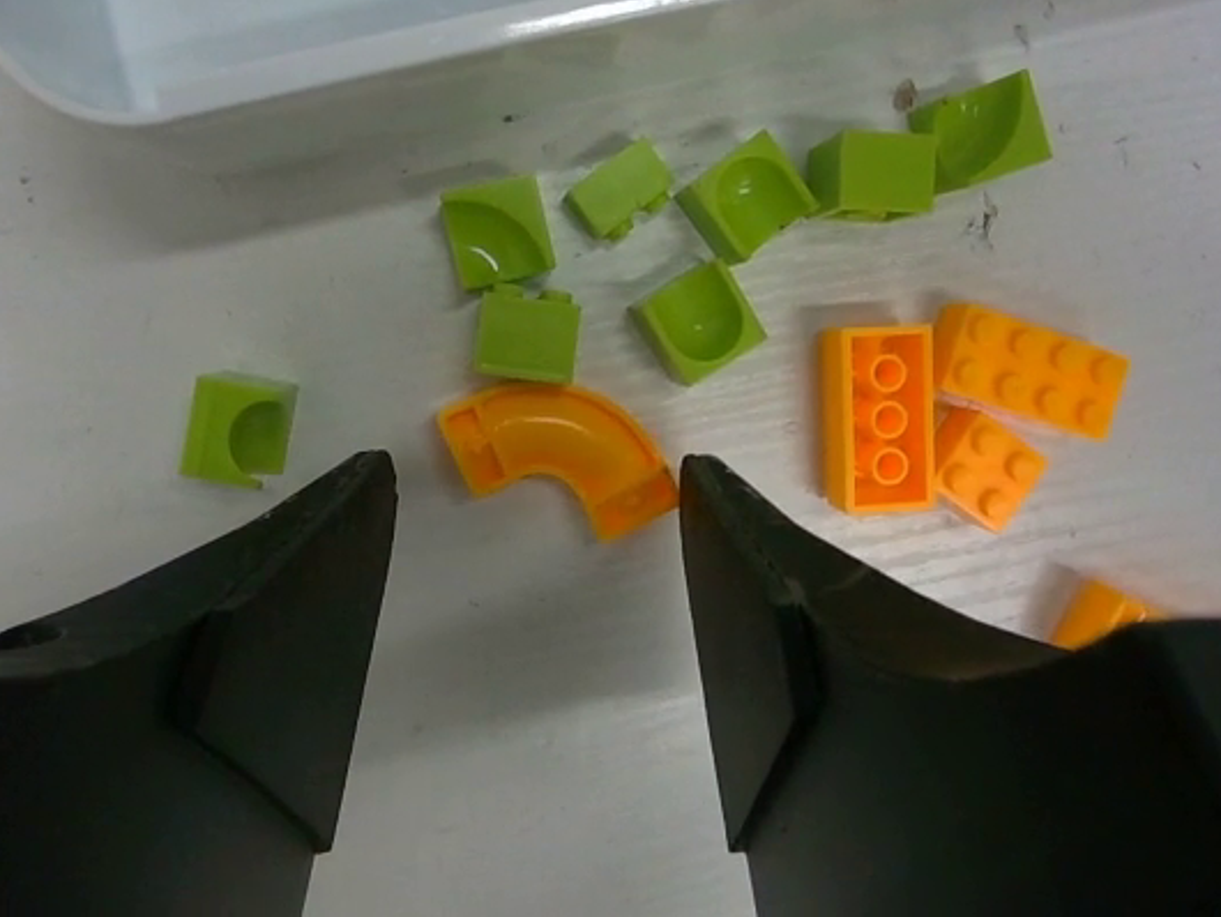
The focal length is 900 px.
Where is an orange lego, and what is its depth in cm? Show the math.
Location: (1035, 374)
Opposite edges: (937, 341), (1117, 398)
Span in pixels = √((1117 - 937)² + (398 - 341)²) = 189 px
Actual span ≈ 3.4 cm
Distance from the camera = focal length · actual span / span in pixels = 900 · 3.4 / 189 = 16.2 cm
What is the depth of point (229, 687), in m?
0.08
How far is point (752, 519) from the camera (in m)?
0.11
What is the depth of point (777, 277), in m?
0.16
